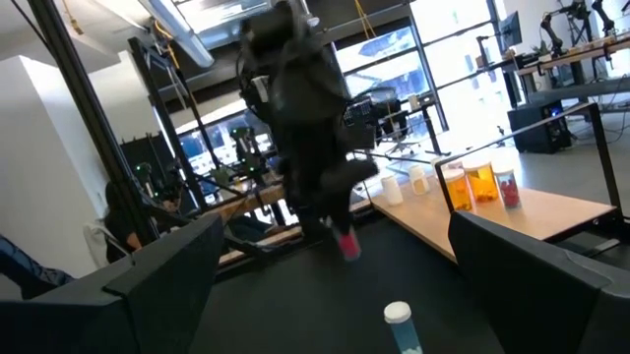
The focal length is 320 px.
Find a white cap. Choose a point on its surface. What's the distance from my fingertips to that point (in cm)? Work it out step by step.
Where the fingertips would meet: pixel (344, 231), depth ≈ 10.9 cm
White cap: pixel (397, 310), depth ≈ 32.8 cm
Forward = object depth - fingertip depth = 32.8 - 10.9 = 21.9 cm
Right of the fingertips ≈ 7.5 cm
Down from the fingertips ≈ 11.9 cm
Distance = √(forward² + right² + down²) = √(21.9² + 7.5² + 11.9²) = 26.0 cm
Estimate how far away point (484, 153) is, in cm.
53.5
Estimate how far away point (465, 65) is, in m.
4.210
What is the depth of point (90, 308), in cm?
5.1
